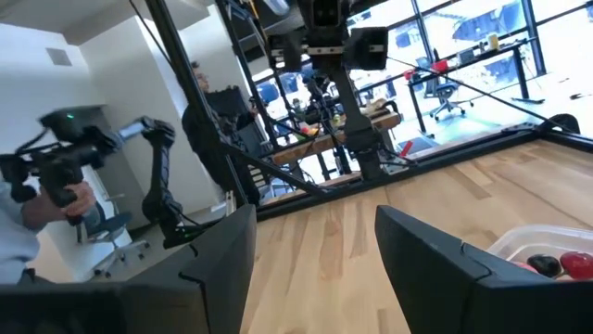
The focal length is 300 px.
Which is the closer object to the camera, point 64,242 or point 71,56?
point 64,242

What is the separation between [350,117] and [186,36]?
4.31 meters

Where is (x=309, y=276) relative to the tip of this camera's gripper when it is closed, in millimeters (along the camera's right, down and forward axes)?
(13, 156, 374)

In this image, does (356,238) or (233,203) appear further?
(233,203)

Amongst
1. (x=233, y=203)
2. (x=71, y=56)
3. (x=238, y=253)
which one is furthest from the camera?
(x=71, y=56)

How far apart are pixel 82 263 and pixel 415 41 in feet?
15.39

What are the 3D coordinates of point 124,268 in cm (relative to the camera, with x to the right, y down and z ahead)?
(-188.8, 112.3, 333.7)

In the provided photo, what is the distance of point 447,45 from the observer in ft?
12.48

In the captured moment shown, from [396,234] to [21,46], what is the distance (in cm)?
461.2

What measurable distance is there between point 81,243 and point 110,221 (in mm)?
350

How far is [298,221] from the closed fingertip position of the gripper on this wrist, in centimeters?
62.3

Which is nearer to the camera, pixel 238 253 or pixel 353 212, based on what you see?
pixel 238 253

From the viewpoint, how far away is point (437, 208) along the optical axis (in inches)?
21.03

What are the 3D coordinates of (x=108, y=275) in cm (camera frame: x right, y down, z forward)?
(-204.6, 118.6, 330.6)

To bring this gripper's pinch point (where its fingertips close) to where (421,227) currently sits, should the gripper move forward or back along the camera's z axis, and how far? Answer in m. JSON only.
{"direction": "back", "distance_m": 0.024}

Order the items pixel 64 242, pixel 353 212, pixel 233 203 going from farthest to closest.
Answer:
pixel 64 242 > pixel 233 203 > pixel 353 212

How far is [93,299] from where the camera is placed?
3.5 cm

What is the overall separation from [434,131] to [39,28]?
15.782ft

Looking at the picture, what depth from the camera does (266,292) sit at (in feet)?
1.59

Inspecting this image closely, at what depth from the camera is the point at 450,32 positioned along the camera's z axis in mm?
3773

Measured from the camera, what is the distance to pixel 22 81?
3.21m

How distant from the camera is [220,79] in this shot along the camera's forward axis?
4339 mm

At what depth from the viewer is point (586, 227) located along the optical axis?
0.36 metres

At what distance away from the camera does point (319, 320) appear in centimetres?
38.1

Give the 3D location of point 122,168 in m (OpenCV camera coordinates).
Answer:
(-2.279, 0.013, 3.993)

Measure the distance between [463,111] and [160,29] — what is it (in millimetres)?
4025

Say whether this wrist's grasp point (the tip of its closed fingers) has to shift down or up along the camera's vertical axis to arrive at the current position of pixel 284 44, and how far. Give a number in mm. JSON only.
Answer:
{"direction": "up", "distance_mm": 208}
